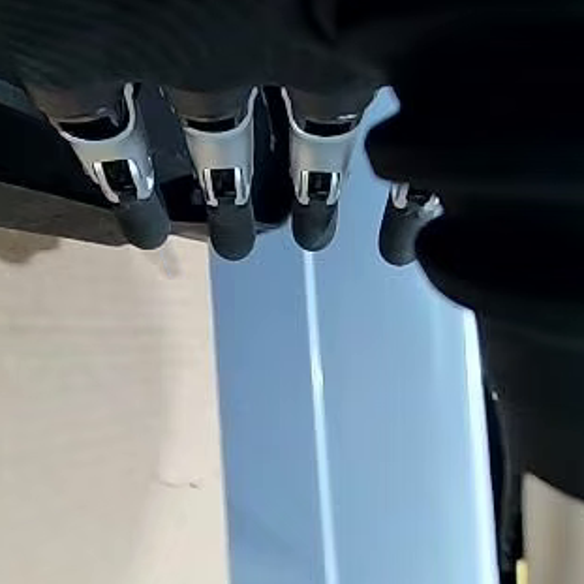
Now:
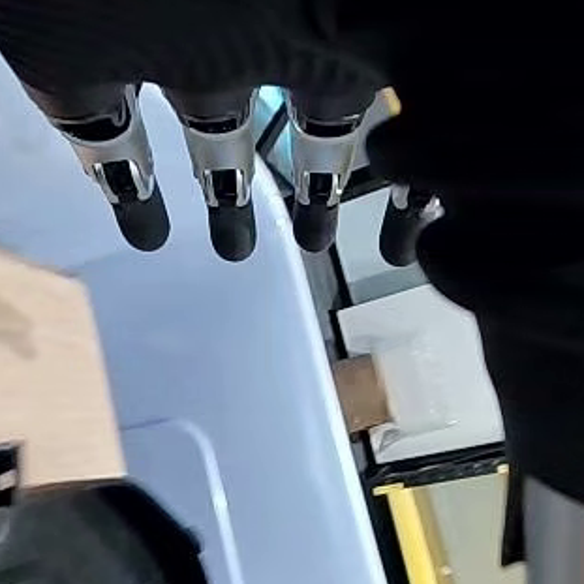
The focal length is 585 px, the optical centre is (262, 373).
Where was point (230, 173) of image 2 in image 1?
on the gripper
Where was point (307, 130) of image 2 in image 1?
on the gripper
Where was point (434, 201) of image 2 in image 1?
on the gripper
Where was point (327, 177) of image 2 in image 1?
on the gripper
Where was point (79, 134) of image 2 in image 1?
on the gripper
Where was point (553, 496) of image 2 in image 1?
on the gripper
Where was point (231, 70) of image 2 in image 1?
on the gripper
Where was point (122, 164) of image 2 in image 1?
on the gripper
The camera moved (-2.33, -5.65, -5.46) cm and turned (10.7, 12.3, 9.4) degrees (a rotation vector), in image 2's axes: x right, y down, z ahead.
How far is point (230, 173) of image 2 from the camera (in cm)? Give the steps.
Same point in image 1: it moves with the camera, so can't triangulate
Estimated depth: about 15.2 cm
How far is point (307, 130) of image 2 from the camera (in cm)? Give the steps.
Same point in image 1: it moves with the camera, so can't triangulate
Estimated depth: about 14.3 cm
